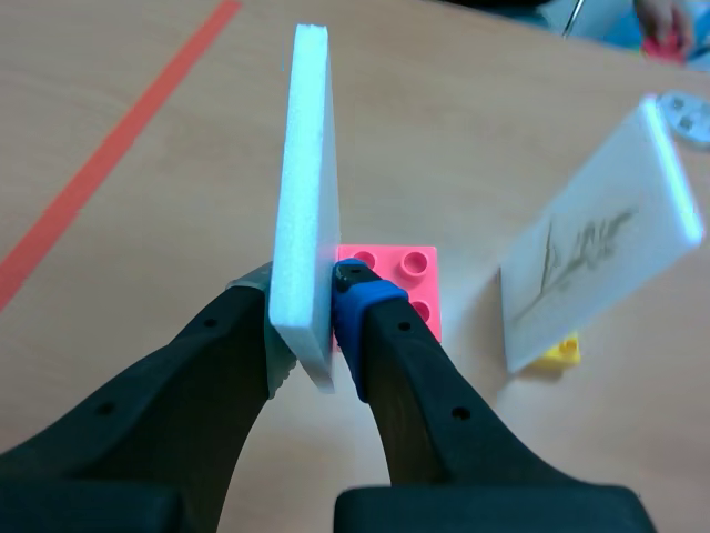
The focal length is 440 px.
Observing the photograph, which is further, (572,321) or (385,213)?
(385,213)

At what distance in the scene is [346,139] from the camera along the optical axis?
0.35m

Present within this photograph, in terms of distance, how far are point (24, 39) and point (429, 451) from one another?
18.91 inches

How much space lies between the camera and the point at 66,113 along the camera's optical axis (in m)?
0.33

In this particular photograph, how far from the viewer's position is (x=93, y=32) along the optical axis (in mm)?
384

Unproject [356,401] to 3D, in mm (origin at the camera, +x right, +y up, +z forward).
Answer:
(-3, -78, 248)

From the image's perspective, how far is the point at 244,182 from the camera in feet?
1.04

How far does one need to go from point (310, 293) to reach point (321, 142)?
0.097 ft

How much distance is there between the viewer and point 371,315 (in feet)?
0.32

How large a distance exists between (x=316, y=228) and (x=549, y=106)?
411 millimetres

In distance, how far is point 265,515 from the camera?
0.21 meters

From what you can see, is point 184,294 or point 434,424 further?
point 184,294

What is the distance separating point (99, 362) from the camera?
240mm

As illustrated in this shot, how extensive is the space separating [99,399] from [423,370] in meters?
0.05

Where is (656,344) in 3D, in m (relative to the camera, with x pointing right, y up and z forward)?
(0.200, -0.055, 0.292)

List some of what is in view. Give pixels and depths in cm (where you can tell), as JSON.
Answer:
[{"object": "yellow brick", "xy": [556, 352]}, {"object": "pink brick", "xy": [403, 279]}, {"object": "white leaf card", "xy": [305, 189], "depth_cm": 8.0}]

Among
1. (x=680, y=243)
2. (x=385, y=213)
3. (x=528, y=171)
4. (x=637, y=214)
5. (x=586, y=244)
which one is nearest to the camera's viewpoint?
(x=680, y=243)

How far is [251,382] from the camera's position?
0.10 m
